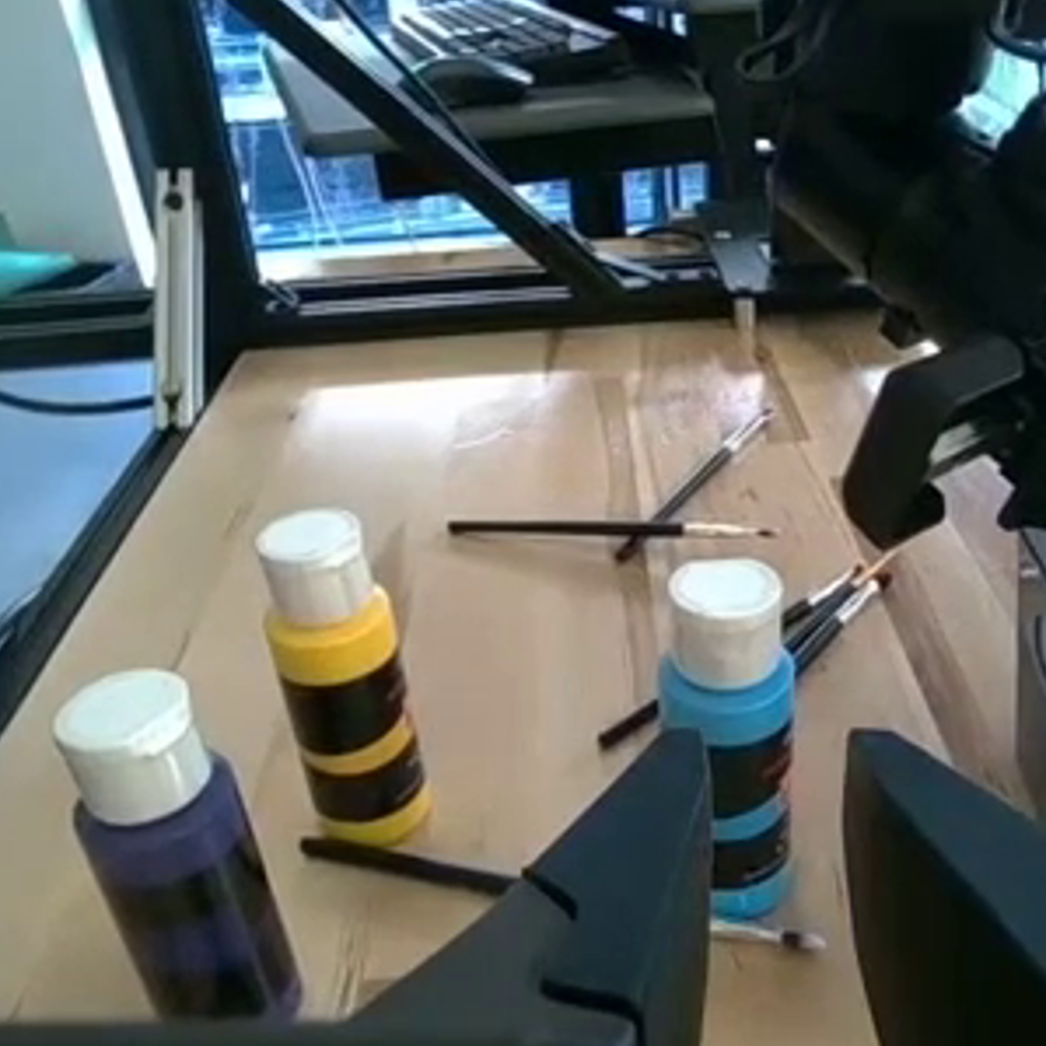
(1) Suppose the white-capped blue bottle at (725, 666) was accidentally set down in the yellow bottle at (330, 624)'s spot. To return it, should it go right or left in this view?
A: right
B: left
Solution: A
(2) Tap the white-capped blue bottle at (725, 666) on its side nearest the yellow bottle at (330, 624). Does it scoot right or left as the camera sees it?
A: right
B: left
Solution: A
